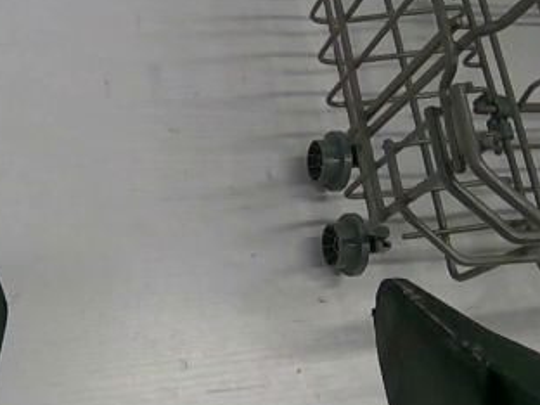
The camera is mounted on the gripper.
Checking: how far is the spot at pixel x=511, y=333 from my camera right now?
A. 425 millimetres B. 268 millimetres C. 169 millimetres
A.
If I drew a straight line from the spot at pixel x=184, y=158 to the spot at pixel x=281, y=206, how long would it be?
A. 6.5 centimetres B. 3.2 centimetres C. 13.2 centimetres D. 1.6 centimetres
A.
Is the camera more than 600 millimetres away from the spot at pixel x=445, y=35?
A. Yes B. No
B.
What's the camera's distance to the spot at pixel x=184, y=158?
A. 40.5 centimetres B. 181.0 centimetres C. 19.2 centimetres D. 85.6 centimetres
A.
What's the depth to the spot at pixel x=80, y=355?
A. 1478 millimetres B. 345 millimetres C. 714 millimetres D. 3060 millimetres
B.
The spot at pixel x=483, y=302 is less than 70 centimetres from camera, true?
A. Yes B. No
A.
